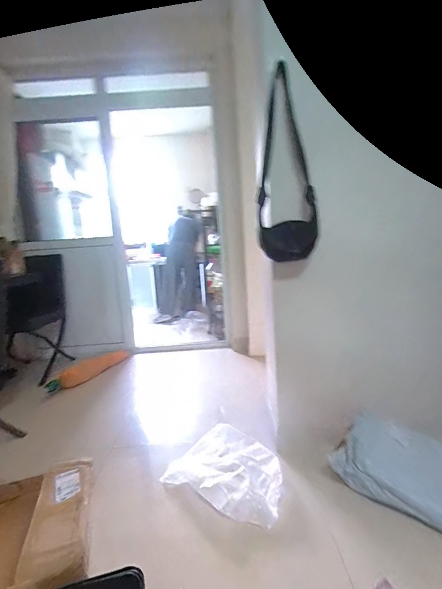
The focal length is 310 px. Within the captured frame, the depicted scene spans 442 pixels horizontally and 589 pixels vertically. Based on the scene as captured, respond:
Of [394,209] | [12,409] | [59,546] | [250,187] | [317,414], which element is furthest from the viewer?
[250,187]

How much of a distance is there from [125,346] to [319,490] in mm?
1876

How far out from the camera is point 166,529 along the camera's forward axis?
1.01 m

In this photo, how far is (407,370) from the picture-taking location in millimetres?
1249

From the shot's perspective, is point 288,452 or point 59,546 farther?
point 288,452

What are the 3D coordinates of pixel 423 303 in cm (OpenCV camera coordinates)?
(79.5, 3.4, 120.9)

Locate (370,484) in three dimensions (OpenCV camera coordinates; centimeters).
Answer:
(45.9, 58.6, 94.5)

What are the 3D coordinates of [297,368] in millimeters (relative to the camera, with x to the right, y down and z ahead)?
(325, 315, 1310)

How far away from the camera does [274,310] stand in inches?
49.85

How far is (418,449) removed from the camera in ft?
3.19

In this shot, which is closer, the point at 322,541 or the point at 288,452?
the point at 322,541

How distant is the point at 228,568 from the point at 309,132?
1.38 m

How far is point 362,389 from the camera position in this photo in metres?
1.29

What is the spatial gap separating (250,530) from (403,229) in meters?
1.14

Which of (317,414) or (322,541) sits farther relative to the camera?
(317,414)

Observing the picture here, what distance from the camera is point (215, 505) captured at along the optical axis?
97.6cm

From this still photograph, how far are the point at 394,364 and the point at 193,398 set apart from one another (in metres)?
1.58

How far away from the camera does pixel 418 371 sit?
4.062 feet

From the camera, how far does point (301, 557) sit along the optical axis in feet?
2.78

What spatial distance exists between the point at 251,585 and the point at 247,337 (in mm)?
1573

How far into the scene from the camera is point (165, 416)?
7.841 feet

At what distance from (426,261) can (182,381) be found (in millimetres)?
1881

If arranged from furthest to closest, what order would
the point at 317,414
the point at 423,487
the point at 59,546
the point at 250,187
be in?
the point at 250,187 > the point at 317,414 > the point at 423,487 > the point at 59,546
